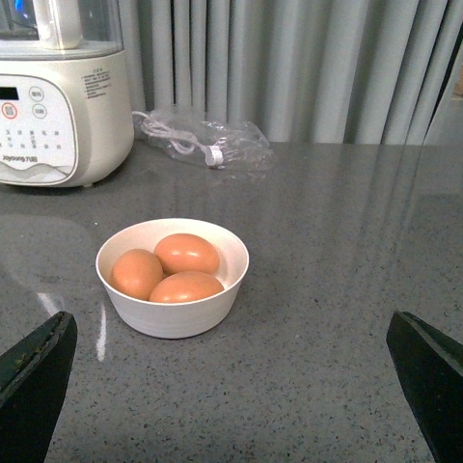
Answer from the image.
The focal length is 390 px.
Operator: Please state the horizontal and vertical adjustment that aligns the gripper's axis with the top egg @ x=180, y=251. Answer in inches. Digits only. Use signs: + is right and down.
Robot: -0.8, 4.1
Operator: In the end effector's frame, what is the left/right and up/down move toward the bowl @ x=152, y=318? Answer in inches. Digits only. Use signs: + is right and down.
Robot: -1.4, 4.5
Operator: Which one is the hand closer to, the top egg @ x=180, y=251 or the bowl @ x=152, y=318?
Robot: bowl
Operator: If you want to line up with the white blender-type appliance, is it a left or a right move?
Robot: left
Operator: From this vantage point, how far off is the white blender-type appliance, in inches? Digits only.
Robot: 16.9
